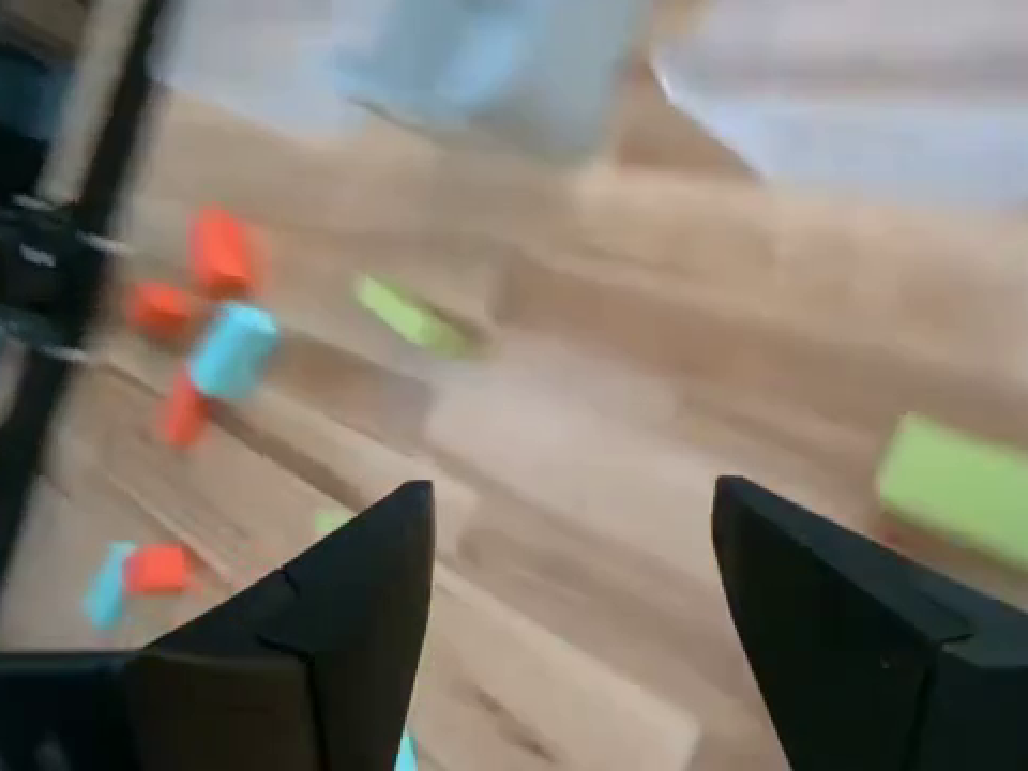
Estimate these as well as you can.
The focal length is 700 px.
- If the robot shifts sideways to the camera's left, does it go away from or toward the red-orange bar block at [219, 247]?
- Toward.
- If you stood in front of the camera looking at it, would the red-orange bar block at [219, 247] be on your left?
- No.
